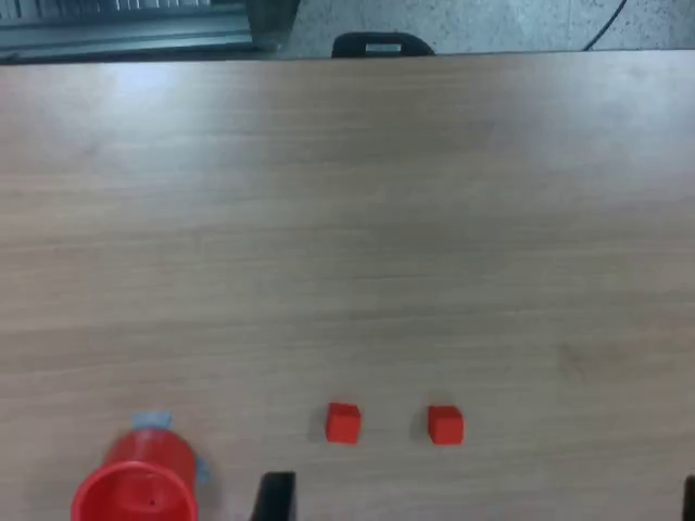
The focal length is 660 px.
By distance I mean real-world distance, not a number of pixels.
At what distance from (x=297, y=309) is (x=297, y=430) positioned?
11.2 centimetres

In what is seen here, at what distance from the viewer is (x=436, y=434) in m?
0.586

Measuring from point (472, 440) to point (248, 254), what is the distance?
0.271 m

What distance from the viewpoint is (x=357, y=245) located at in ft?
1.859

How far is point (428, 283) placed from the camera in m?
0.581

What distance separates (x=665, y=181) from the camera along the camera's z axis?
1.930 ft

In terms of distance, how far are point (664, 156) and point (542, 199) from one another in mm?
113

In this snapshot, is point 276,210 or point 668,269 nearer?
point 276,210

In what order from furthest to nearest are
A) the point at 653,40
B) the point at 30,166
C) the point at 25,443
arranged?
the point at 653,40 > the point at 25,443 > the point at 30,166

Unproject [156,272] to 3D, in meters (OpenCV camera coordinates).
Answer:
(-0.157, 0.009, 0.552)

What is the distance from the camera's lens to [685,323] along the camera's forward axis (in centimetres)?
62.1

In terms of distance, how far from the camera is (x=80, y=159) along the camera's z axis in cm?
52.5

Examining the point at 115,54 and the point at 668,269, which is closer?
the point at 668,269

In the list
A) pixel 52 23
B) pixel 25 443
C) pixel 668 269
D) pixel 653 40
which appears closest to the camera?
pixel 25 443

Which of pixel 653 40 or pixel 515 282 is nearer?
pixel 515 282

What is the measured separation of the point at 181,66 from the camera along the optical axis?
51.9cm

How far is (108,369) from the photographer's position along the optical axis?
1.851 ft

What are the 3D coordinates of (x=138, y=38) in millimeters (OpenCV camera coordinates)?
(-360, -388, 1160)

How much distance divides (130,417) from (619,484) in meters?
0.463

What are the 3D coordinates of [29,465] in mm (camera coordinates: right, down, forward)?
(-271, 174, 575)

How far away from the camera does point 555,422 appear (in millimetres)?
626

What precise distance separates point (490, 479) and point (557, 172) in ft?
0.957

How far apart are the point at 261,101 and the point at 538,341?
0.323 metres
